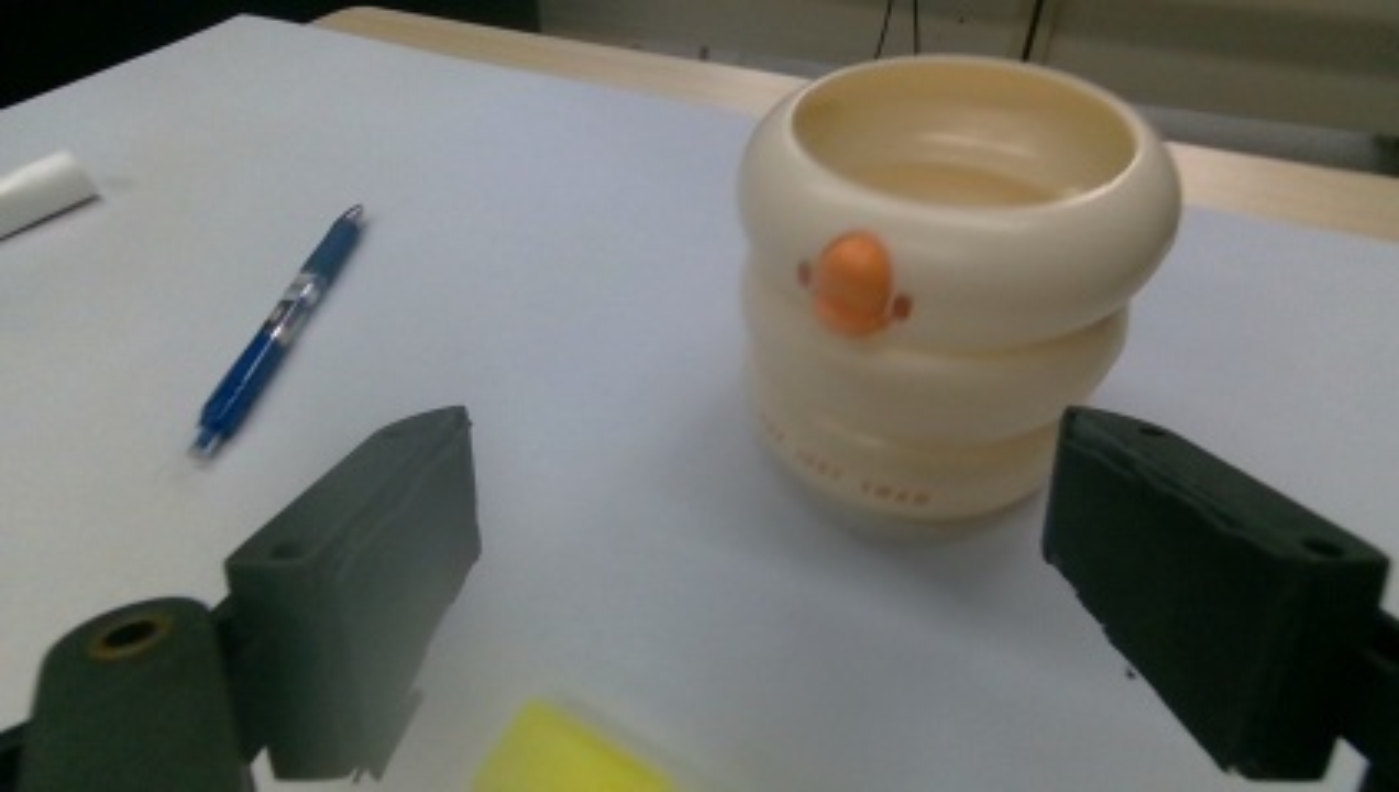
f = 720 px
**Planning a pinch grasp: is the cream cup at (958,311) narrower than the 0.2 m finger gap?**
Yep

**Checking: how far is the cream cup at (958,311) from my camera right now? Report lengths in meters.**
About 0.15 m from the camera.

